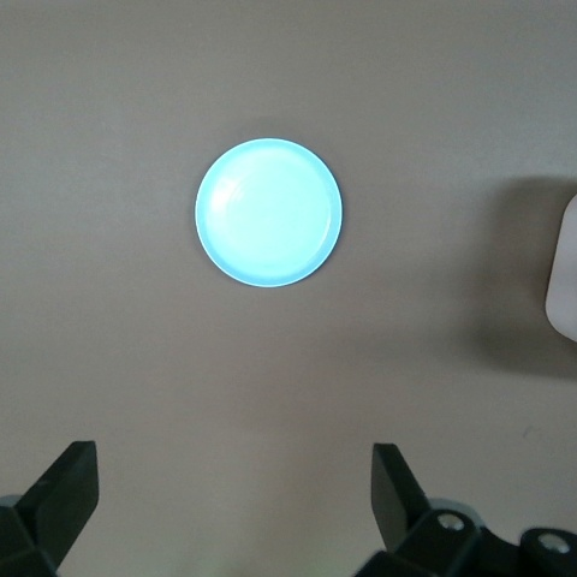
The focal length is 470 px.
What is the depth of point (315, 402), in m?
0.641
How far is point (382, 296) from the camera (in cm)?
61.5
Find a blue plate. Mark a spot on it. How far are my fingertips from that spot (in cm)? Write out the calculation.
Where the fingertips would meet: at (234, 469), depth ≈ 16.4 cm
Blue plate: at (268, 204), depth ≈ 59.9 cm
Forward = object depth - fingertip depth = 59.9 - 16.4 = 43.5 cm
Right of the fingertips ≈ 1.7 cm
Down from the fingertips ≈ -17.6 cm
Straight-line distance = √(forward² + right² + down²) = √(43.5² + 1.7² + (-17.6)²) = 47.0 cm
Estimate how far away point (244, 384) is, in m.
0.643
